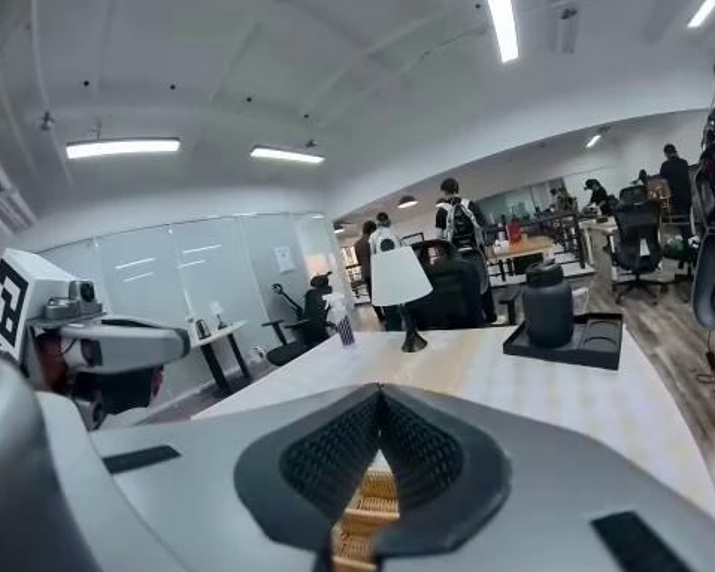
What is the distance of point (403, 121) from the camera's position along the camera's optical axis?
3319 millimetres

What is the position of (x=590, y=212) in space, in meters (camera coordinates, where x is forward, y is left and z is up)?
(2.617, -4.029, 1.266)

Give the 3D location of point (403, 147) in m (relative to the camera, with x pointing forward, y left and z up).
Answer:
(3.504, -0.769, 2.446)

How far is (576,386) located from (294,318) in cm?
417.0

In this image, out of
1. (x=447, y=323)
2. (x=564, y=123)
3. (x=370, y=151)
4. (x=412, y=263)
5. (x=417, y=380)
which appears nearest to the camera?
(x=417, y=380)

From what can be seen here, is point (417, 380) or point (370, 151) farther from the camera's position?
point (370, 151)

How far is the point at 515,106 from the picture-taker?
2222 millimetres

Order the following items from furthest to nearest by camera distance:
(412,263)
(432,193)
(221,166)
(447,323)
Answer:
1. (432,193)
2. (221,166)
3. (447,323)
4. (412,263)

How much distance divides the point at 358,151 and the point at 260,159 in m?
1.940

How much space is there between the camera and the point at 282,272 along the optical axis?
410.0cm

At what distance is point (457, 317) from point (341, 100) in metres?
3.865

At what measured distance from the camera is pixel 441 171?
3274mm

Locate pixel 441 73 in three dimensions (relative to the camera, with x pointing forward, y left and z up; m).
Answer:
(2.598, -1.240, 3.397)

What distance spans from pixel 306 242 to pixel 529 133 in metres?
4.365

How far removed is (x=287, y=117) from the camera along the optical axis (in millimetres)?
3105

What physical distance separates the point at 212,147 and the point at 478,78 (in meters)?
4.343

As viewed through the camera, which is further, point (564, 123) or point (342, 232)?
point (342, 232)

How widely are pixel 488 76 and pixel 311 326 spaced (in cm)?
421.7

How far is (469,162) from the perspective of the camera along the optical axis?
2948 mm

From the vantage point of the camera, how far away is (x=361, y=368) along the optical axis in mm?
758

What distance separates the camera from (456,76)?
8.239 feet

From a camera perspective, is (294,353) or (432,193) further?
(432,193)

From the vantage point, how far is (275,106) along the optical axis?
284.6 centimetres
